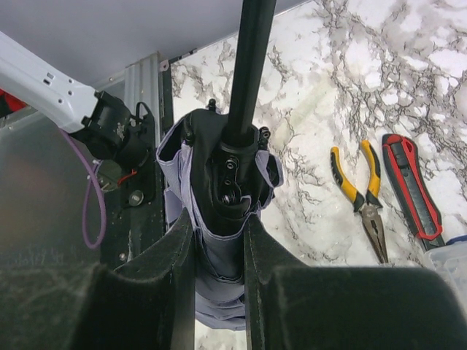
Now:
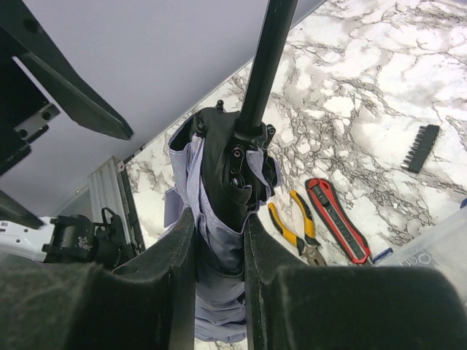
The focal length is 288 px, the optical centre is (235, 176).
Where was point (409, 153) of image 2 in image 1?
out of view
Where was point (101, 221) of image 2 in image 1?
[134, 114]
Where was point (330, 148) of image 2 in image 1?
[423, 107]
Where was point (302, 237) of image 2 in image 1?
[363, 193]
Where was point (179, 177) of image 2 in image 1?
moved
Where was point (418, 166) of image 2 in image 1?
out of view
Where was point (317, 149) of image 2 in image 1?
[406, 104]
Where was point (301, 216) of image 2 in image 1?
[367, 172]
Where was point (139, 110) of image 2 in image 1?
[203, 5]
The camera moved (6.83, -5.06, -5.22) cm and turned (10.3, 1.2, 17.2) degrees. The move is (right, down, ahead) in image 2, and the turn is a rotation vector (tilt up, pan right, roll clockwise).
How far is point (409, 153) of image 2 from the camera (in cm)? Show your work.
In image 1: out of view, so can't triangulate
Depth by eye ~ 40.2 cm
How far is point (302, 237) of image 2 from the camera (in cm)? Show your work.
In image 1: (363, 193)
Lens distortion: small
Corrected for the turn = (363, 193) rotated by (-10.3, -1.2, -17.2) degrees = (365, 206)
Shift in x = 365 - 302 = 63 px
Pixels from centre = 365 - 235 = 130 px
Depth = (focal length * move right - pixels from centre * move ahead) / shift = (288 * 6.83 - 130 * (-5.22)) / 63 = (1967.04 - (-678.6)) / 63 = 2645.64 / 63 = 42.0 cm
